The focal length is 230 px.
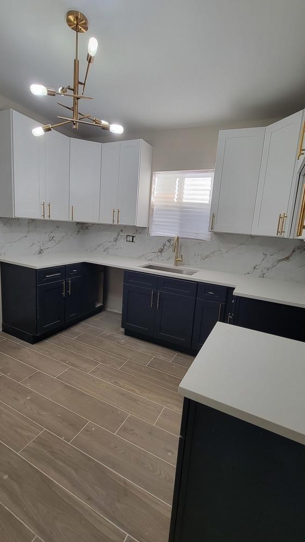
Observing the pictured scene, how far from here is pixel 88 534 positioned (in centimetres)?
113

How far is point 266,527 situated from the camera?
75cm

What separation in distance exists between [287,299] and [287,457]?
1.43 metres

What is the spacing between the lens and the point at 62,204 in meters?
3.07

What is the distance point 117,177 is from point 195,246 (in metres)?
1.38

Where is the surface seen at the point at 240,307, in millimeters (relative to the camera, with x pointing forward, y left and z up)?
(2088, -788, -321)

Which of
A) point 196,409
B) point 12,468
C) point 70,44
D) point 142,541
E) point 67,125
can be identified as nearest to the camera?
point 196,409

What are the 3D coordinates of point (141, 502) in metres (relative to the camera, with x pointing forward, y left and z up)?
(1.27, 0.06, -1.22)

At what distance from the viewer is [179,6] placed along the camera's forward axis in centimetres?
132

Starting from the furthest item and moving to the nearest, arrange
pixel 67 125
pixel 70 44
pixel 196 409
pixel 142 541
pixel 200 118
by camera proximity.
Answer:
1. pixel 67 125
2. pixel 200 118
3. pixel 70 44
4. pixel 142 541
5. pixel 196 409

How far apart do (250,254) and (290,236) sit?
719mm

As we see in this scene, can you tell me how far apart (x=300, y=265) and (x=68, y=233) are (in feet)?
10.4

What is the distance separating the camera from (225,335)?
1211 mm

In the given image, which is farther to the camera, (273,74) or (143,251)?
(143,251)

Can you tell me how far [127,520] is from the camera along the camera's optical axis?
3.90 ft

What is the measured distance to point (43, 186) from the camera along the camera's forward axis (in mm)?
2800

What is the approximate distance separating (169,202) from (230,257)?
1098 mm

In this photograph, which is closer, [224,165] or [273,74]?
[273,74]

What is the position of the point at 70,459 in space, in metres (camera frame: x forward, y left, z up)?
(1.46, 0.50, -1.14)

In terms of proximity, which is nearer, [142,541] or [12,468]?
[142,541]

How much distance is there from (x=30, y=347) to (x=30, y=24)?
9.07 feet

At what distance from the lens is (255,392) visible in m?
0.79

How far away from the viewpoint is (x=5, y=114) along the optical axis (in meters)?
2.37
